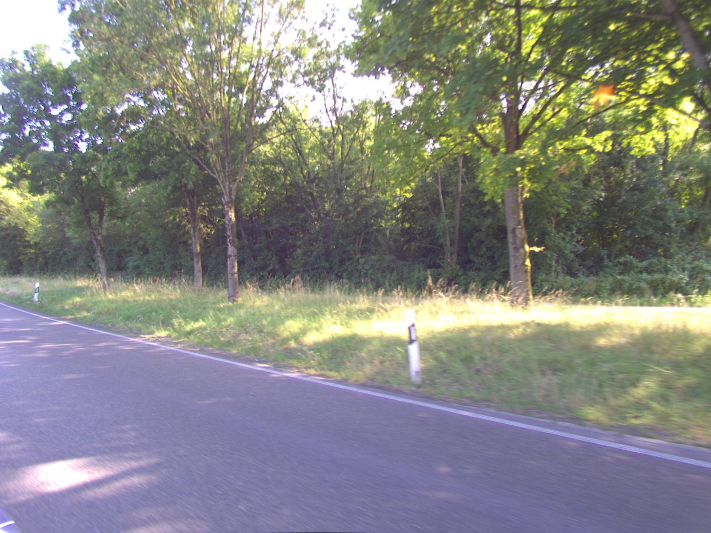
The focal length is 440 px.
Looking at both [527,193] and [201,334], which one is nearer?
[201,334]

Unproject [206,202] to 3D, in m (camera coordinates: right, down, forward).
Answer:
(-9.78, -4.08, 28.44)

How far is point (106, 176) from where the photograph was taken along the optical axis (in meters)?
18.7

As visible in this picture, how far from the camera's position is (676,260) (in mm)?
21287

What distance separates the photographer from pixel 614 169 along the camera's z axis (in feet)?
78.1

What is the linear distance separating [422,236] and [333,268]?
28.4ft

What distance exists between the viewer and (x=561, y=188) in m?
19.3

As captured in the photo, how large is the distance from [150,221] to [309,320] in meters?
31.2

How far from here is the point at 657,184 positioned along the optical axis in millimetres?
21846

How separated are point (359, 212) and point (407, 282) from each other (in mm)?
4598

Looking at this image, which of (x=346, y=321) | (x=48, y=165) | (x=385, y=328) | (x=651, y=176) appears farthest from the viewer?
(x=651, y=176)

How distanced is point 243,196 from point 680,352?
61.1ft

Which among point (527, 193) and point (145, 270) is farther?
point (145, 270)

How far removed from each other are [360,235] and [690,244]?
1970 centimetres

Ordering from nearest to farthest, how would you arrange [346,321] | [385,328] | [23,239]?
[385,328] → [346,321] → [23,239]

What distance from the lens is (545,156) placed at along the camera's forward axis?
10.3 metres

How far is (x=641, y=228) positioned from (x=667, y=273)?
7.89ft

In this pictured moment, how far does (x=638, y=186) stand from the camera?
23148 mm

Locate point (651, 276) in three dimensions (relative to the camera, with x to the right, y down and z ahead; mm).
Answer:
(12538, 403, 19976)

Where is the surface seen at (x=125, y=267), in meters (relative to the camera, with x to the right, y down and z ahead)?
(-24.00, 0.13, 44.64)

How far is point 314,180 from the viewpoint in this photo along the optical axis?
28.3 metres

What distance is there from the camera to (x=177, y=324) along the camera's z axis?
1186 cm

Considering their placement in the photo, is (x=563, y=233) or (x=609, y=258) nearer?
(x=563, y=233)
